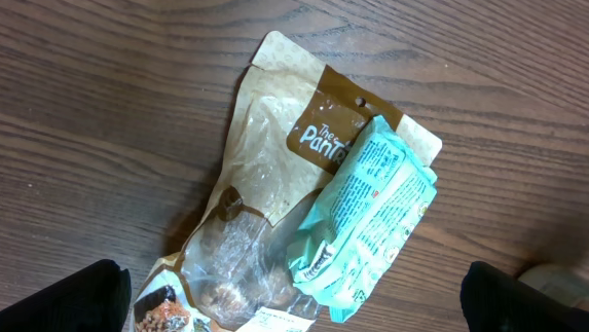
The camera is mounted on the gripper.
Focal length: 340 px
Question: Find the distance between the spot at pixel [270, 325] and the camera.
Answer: Its depth is about 0.237 m.

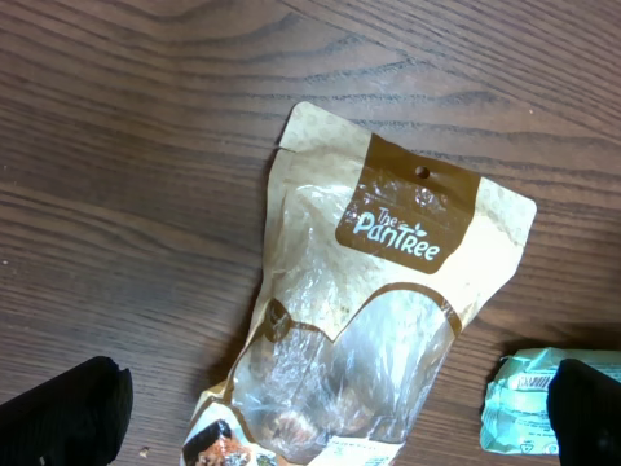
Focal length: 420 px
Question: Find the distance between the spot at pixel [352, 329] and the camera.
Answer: Its depth is about 0.226 m.

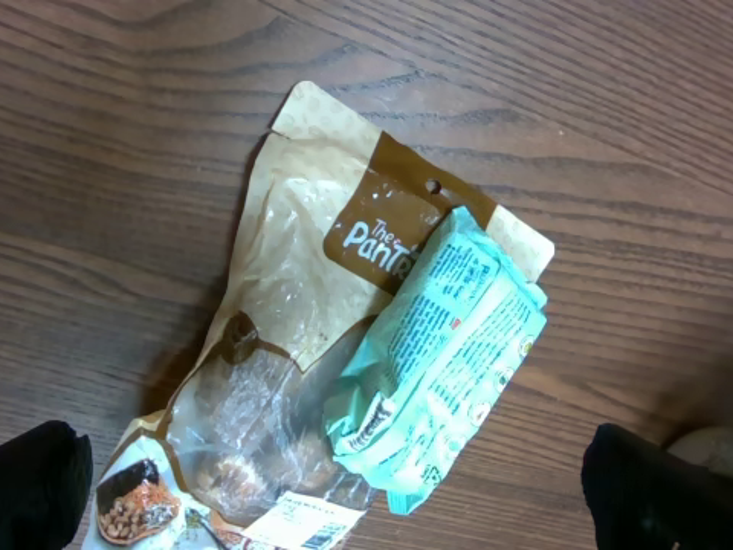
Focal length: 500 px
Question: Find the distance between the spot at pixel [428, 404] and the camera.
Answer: Its depth is about 0.221 m.

